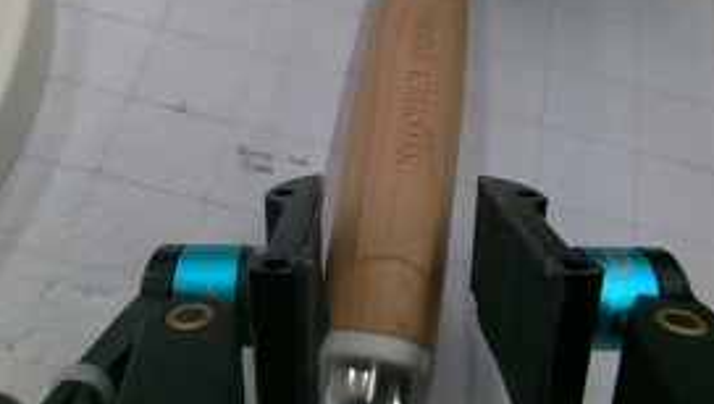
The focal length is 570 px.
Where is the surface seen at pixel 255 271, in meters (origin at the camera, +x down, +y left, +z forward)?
(0.009, 0.012, 0.070)

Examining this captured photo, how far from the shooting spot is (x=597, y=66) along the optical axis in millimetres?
149

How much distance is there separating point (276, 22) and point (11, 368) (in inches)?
3.72

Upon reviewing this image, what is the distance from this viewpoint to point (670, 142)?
5.63 inches

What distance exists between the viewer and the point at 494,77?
0.14 meters

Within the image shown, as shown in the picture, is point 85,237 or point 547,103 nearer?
point 85,237

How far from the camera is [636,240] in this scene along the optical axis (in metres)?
0.13

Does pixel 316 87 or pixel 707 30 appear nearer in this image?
pixel 316 87

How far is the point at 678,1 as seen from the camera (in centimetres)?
16.2

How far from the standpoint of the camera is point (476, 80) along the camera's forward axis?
0.14 metres

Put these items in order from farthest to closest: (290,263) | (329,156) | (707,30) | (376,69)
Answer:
(707,30), (329,156), (376,69), (290,263)

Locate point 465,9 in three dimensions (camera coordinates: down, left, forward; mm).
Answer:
(-42, -24, 125)

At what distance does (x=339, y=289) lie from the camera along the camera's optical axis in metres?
0.09

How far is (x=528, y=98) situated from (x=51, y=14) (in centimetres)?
11.6

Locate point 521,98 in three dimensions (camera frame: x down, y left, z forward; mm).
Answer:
(-26, -40, 142)

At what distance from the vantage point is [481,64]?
0.472ft

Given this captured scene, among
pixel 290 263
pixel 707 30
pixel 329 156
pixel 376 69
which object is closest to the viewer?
pixel 290 263

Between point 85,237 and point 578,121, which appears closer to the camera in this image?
point 85,237

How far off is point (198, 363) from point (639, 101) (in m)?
0.13

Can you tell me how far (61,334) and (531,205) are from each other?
0.290ft

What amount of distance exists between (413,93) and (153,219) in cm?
5.9

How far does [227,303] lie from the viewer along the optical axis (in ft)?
0.23

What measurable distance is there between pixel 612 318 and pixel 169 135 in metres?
0.10
